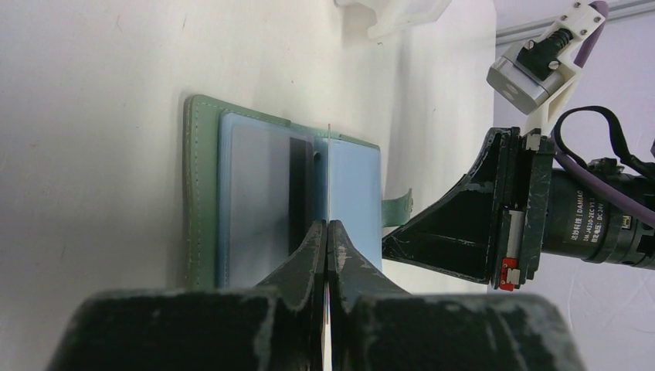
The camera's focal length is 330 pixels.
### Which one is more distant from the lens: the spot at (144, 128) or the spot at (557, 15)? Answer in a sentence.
Given the spot at (144, 128) and the spot at (557, 15), the farther one from the lens is the spot at (557, 15).

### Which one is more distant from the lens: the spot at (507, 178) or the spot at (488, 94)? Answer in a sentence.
Given the spot at (507, 178) and the spot at (488, 94), the farther one from the lens is the spot at (488, 94).

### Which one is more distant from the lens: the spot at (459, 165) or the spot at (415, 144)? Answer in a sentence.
Given the spot at (459, 165) and the spot at (415, 144), the farther one from the lens is the spot at (459, 165).

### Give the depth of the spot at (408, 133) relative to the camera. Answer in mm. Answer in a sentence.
Relative to the camera, the spot at (408, 133) sits at a depth of 319 mm.

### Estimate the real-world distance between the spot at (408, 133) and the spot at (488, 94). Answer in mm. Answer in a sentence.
The distance from the spot at (408, 133) to the spot at (488, 94) is 450 mm.

